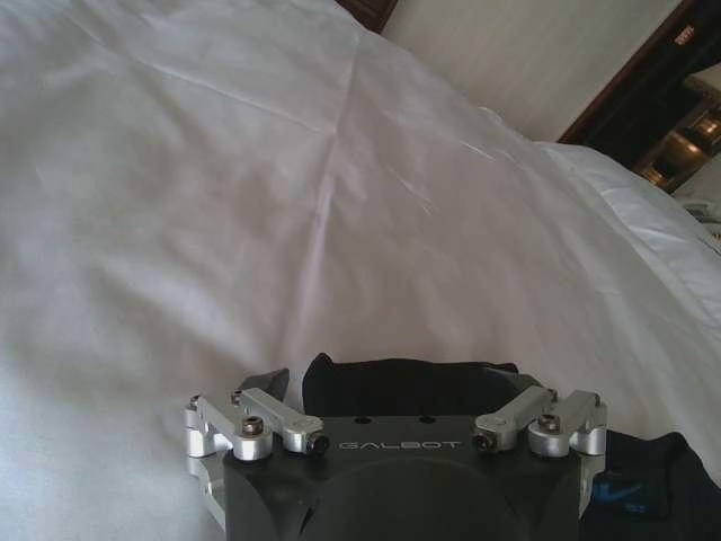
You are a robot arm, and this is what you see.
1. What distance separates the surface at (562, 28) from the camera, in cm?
about 277.9 centimeters
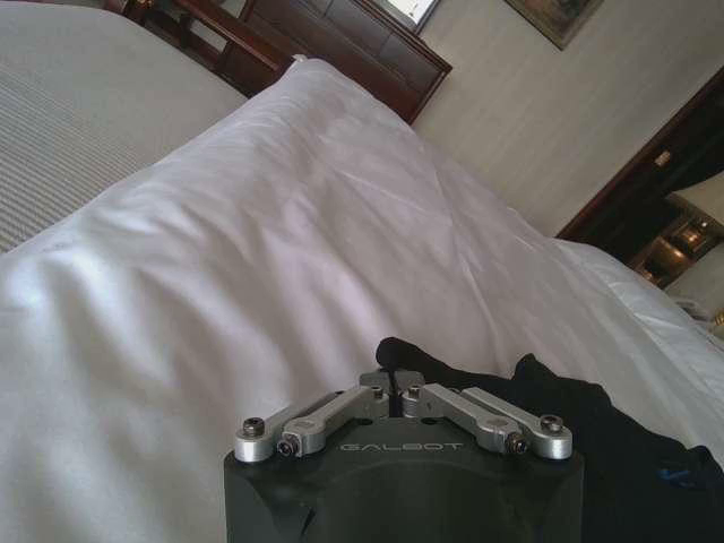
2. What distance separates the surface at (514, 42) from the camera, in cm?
about 290.1 centimeters
